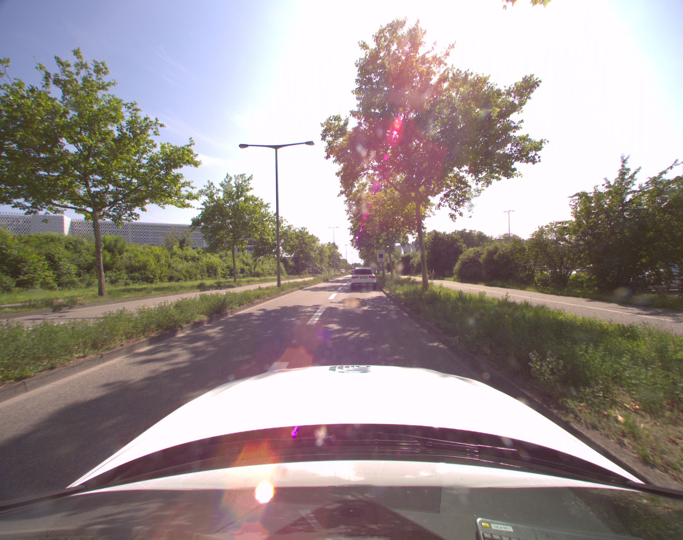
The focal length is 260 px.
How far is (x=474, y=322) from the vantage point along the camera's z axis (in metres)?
5.44

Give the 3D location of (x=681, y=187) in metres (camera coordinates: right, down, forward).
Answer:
(12.62, -3.00, 9.62)

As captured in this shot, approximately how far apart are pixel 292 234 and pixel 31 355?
42.8 metres

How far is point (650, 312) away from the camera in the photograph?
732cm

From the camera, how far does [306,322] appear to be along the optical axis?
7.39 metres

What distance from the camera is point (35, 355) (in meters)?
3.63

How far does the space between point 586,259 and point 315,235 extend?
64.8m

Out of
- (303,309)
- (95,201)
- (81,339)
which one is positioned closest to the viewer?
(81,339)

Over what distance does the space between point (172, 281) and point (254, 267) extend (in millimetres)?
26137

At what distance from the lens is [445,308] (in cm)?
801

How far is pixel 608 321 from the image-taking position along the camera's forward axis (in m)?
5.60

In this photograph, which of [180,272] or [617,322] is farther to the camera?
[180,272]

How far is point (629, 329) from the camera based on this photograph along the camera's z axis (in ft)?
15.5

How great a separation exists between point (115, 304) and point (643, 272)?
921 inches

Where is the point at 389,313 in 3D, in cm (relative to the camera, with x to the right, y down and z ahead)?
(142, 148, 848)

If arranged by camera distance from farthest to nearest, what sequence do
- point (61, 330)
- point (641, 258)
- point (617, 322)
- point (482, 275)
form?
point (482, 275) → point (641, 258) → point (617, 322) → point (61, 330)

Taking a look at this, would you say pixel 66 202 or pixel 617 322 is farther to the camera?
pixel 66 202

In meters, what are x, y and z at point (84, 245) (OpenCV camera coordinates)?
(-30.80, -2.63, 30.12)

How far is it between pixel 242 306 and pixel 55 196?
13.8 meters

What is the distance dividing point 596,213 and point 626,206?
152cm

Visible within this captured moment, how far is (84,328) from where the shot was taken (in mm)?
4734

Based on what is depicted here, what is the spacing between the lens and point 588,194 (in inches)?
425

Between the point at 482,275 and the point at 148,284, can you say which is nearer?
the point at 482,275
